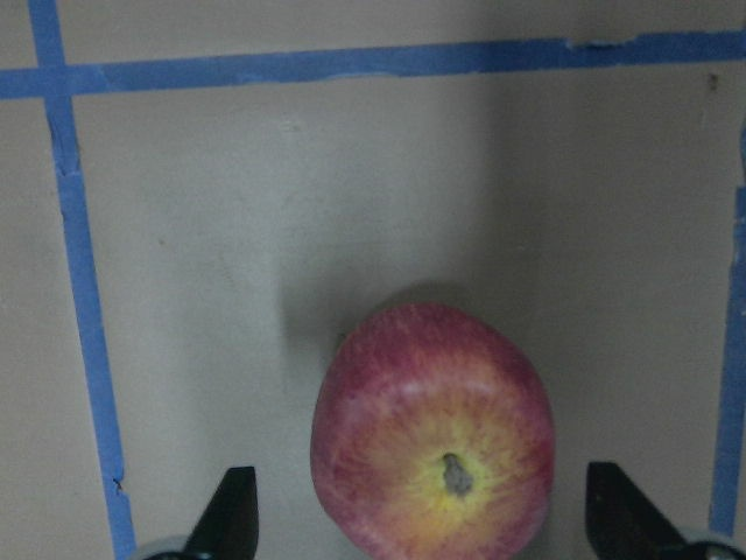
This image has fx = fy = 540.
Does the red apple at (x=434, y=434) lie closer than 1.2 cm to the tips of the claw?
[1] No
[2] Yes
[1]
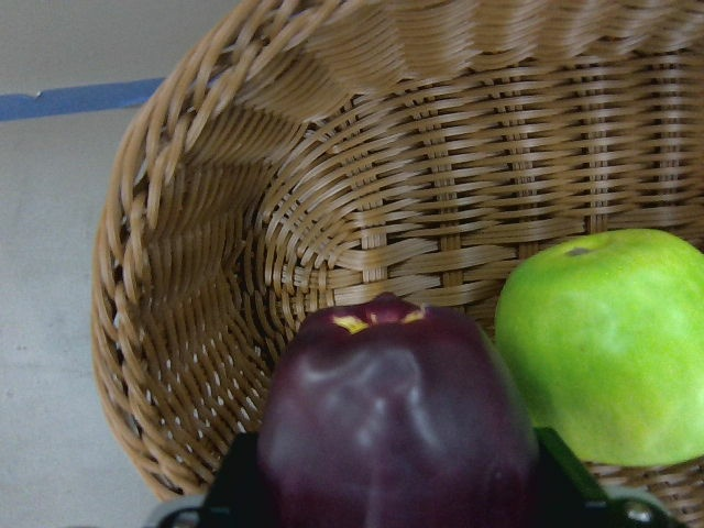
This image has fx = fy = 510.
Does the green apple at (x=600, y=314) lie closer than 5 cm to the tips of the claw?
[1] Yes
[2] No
[2]
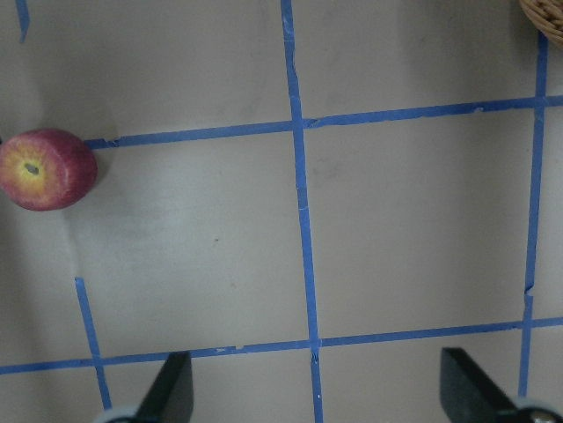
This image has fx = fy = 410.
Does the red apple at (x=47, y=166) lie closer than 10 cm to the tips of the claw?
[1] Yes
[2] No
[2]
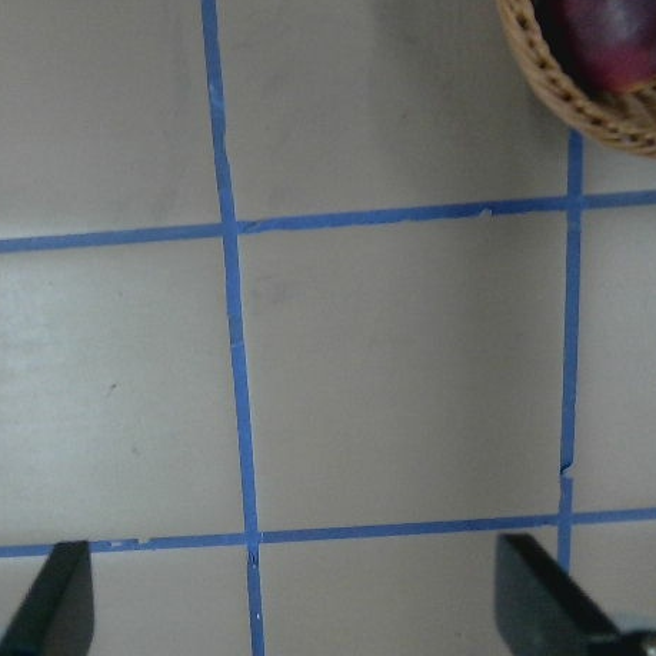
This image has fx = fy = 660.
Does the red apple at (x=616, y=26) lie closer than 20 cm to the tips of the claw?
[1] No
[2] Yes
[1]
